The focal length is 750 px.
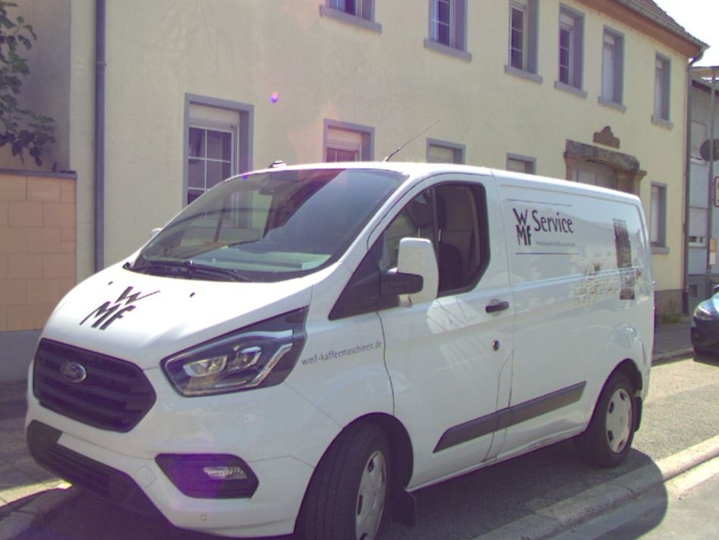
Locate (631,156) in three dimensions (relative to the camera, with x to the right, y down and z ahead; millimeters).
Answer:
(5826, -2414, 18027)

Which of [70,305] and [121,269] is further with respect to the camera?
[121,269]

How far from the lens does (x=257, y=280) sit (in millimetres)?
3468

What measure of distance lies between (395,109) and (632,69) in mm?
8576

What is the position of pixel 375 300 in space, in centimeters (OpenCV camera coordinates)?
(6, 14, 358)

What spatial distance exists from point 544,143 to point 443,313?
38.5 feet

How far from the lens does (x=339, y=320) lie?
343cm

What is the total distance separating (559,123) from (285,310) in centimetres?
1310

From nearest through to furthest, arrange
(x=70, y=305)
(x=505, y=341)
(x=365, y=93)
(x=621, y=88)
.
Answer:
1. (x=70, y=305)
2. (x=505, y=341)
3. (x=365, y=93)
4. (x=621, y=88)

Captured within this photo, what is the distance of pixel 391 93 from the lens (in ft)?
37.5

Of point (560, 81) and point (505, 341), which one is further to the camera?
point (560, 81)

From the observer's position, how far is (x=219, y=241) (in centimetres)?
446

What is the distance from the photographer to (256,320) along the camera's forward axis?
323cm

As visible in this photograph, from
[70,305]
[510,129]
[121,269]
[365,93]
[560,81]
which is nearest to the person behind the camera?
[70,305]

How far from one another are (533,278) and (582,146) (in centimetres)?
1229

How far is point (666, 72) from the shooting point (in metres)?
20.1

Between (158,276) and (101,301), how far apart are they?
315 mm

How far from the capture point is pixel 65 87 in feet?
24.1

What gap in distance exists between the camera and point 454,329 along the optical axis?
402 centimetres

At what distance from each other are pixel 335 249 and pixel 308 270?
0.18 m

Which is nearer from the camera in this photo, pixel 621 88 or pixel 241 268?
pixel 241 268

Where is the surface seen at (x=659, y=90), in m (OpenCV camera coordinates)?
(6.88, -4.08, 19.31)

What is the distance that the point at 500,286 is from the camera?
175 inches
